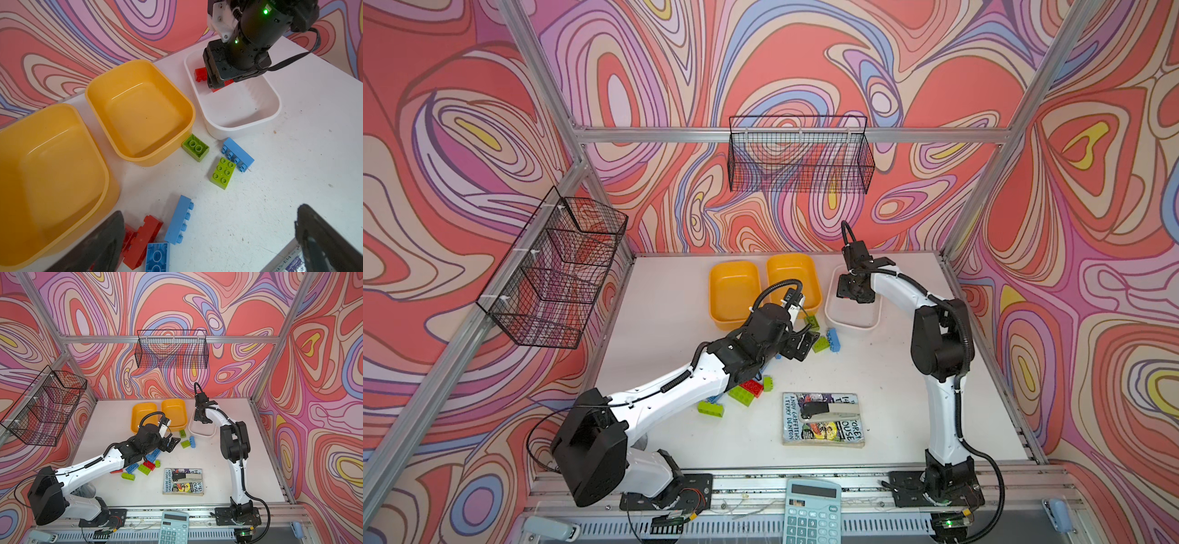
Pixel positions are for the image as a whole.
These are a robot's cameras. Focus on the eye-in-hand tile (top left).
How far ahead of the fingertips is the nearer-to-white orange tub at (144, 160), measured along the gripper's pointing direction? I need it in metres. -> Still 0.150m.
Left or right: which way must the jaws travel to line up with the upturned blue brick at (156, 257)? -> Left, I think.
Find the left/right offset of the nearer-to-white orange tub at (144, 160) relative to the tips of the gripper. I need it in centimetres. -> About 8.9cm to the left.
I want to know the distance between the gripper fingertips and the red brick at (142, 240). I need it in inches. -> 7.4in.
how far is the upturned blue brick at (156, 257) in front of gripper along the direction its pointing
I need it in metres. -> Approximately 0.065m.
